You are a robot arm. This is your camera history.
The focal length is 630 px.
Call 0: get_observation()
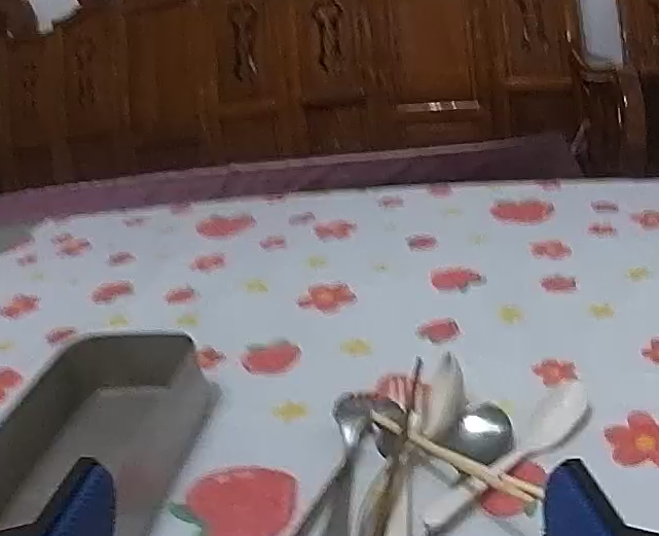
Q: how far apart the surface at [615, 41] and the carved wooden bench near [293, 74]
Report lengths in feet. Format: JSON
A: {"answer_ft": 2.6}
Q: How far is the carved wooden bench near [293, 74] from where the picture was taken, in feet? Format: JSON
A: {"answer_ft": 5.0}
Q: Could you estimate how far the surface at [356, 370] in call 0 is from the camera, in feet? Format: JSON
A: {"answer_ft": 1.6}
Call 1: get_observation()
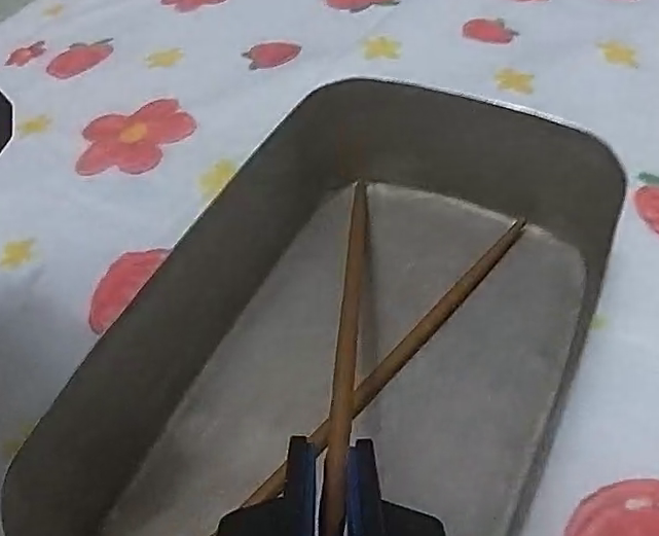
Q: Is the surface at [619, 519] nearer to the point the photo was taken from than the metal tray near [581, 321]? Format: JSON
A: {"answer": true}
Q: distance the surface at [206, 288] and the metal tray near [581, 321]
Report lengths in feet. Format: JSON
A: {"answer_ft": 0.4}
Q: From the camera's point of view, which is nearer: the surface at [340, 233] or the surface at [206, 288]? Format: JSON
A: {"answer": "surface at [206, 288]"}
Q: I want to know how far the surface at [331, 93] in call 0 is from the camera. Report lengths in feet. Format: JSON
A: {"answer_ft": 4.9}
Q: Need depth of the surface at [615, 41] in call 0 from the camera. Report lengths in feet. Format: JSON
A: {"answer_ft": 4.5}
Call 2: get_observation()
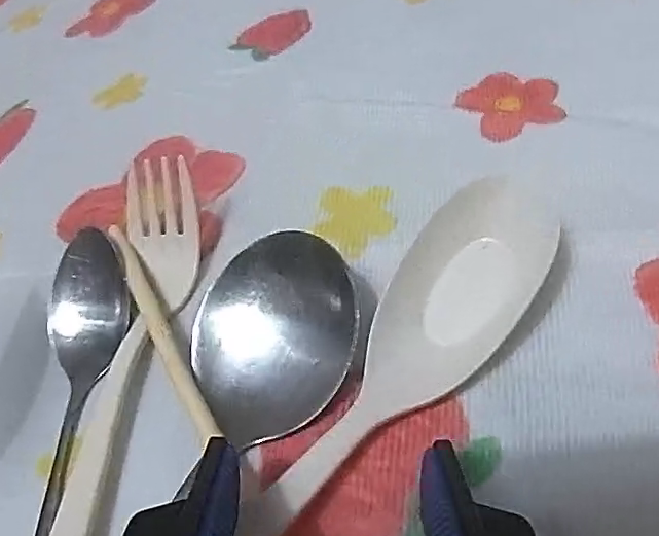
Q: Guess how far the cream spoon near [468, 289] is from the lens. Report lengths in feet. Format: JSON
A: {"answer_ft": 0.5}
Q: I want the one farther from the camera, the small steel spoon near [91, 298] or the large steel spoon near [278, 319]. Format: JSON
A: {"answer": "small steel spoon"}
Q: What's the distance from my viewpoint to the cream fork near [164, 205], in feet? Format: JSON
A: {"answer_ft": 0.6}
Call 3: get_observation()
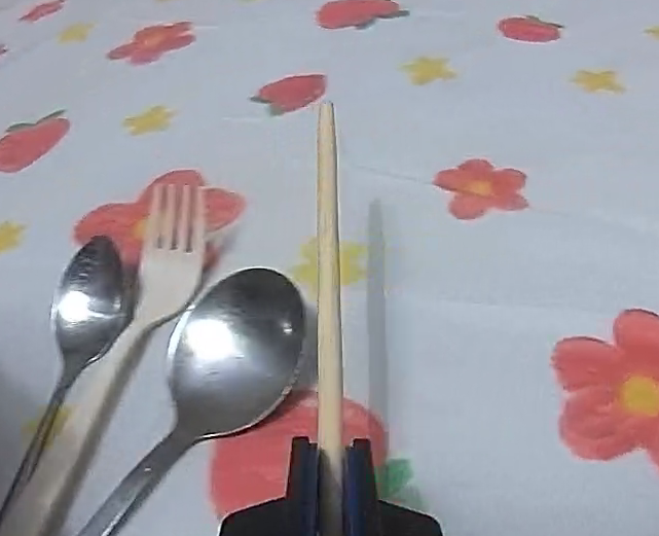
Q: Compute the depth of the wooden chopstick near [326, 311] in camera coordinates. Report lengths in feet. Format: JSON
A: {"answer_ft": 0.5}
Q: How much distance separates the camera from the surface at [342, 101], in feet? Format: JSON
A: {"answer_ft": 0.9}
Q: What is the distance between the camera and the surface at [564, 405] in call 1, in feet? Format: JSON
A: {"answer_ft": 0.7}
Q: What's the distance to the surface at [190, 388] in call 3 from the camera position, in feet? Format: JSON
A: {"answer_ft": 0.6}
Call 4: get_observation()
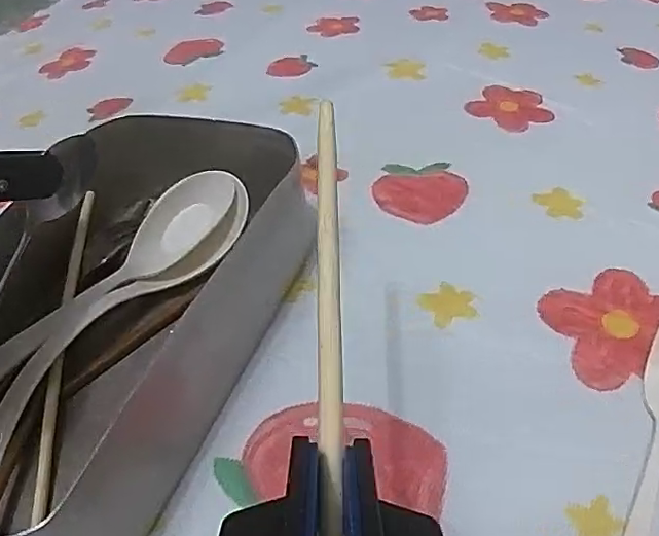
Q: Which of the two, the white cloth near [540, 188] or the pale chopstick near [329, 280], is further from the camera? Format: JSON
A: {"answer": "white cloth"}
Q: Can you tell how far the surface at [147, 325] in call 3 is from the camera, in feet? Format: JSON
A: {"answer_ft": 0.7}
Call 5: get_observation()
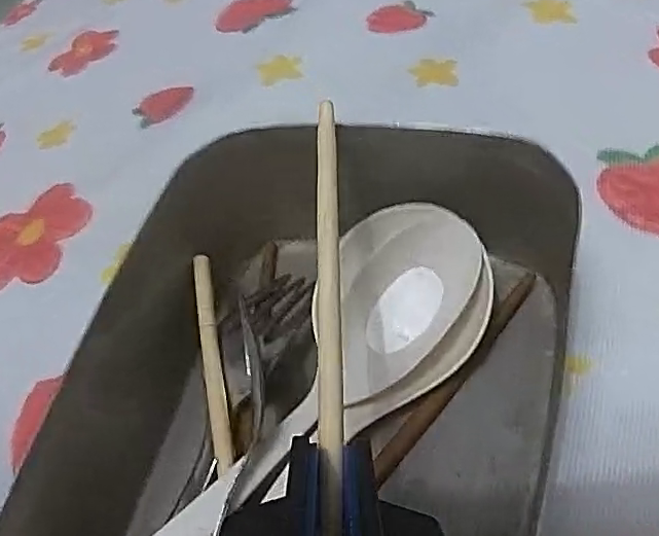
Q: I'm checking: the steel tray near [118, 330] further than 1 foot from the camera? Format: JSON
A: {"answer": false}
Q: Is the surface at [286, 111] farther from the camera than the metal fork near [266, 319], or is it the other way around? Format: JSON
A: {"answer": "surface at [286, 111]"}
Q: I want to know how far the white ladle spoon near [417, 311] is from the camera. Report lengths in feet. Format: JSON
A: {"answer_ft": 0.6}
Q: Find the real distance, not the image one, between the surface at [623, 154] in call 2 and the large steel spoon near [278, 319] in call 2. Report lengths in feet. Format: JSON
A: {"answer_ft": 0.4}
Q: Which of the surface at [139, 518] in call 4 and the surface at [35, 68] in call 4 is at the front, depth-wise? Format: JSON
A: {"answer": "surface at [139, 518] in call 4"}
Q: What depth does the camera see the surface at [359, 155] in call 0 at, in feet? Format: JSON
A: {"answer_ft": 4.8}
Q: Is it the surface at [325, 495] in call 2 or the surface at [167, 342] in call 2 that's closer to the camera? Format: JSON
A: {"answer": "surface at [325, 495] in call 2"}
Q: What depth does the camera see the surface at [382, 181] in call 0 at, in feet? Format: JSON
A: {"answer_ft": 4.2}
